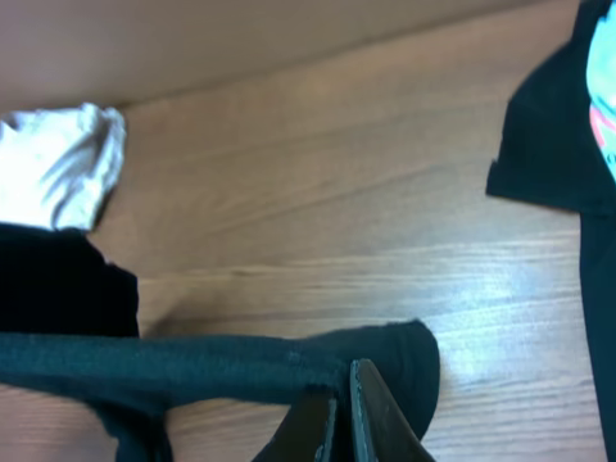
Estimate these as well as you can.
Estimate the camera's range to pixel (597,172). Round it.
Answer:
Somewhere near 0.46 m.
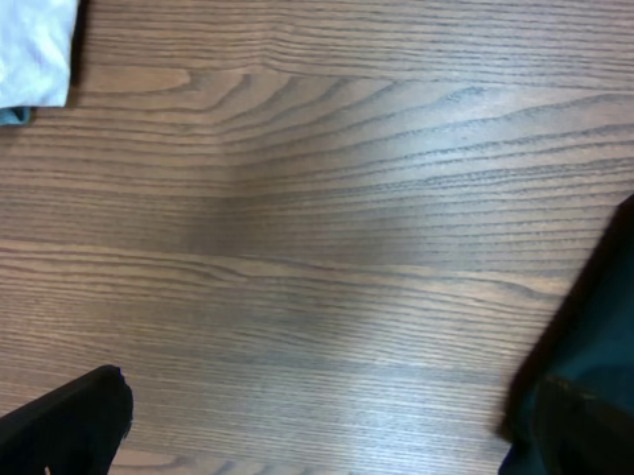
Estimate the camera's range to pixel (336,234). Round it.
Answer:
Somewhere near 0.29 m.
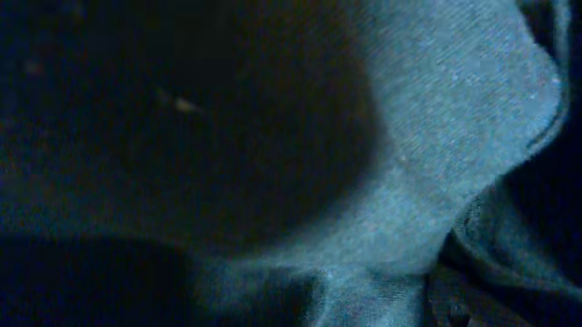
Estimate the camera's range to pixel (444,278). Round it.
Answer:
Somewhere near 0.09 m.
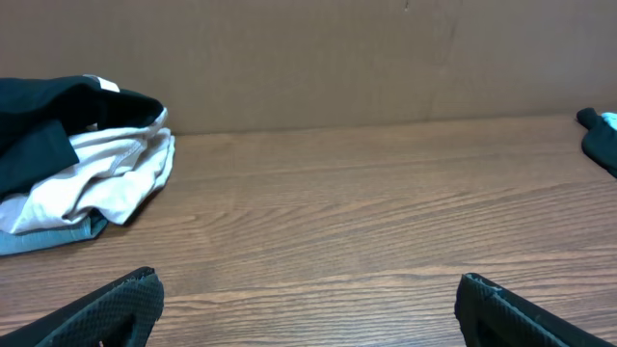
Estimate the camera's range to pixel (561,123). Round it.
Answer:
Somewhere near 0.65 m.
